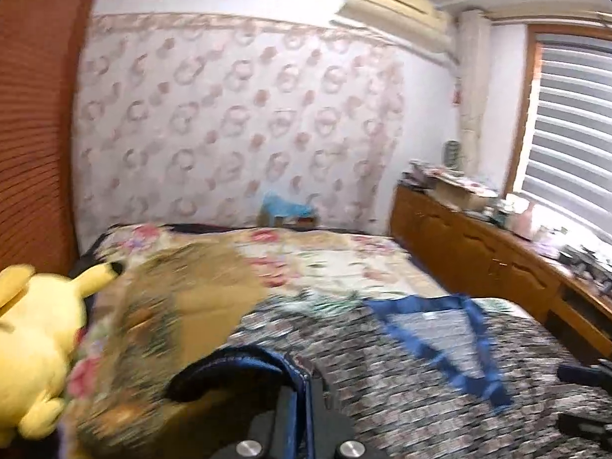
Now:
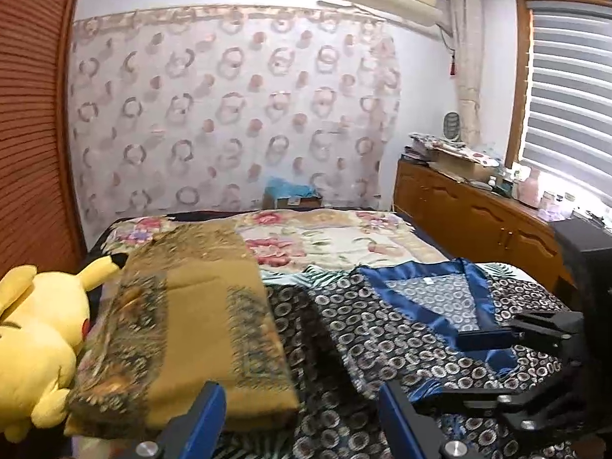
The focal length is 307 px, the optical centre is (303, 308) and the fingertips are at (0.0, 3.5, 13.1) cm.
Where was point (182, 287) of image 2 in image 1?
[193, 313]
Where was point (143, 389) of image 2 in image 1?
[158, 421]
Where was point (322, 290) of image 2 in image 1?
[328, 322]
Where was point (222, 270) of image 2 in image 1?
[233, 298]
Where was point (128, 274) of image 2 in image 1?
[134, 292]
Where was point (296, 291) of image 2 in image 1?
[302, 321]
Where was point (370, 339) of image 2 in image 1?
[375, 374]
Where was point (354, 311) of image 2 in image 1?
[360, 345]
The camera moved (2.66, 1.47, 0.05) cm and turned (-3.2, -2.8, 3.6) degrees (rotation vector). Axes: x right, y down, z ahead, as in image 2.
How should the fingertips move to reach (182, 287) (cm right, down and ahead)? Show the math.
In image 1: (193, 313)
Lens distortion: too large to triangulate
Estimated depth ≈ 26.9 cm
Right of the camera ≈ -11.3 cm
Down from the camera ≈ -2.0 cm
From the fingertips = (right, down, depth) − fingertips = (-11.3, -2.0, 26.9) − (0.0, 3.5, 13.1) = (-11.3, -5.5, 13.8) cm
Would the fingertips close on that exact spot? no
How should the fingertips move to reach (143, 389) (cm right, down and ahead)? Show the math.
In image 1: (158, 421)
Lens distortion: too large to triangulate
Estimated depth ≈ 17.9 cm
Right of the camera ≈ -10.7 cm
Down from the camera ≈ 5.4 cm
From the fingertips = (right, down, depth) − fingertips = (-10.7, 5.4, 17.9) − (0.0, 3.5, 13.1) = (-10.7, 1.9, 4.8) cm
Would the fingertips close on that exact spot? no
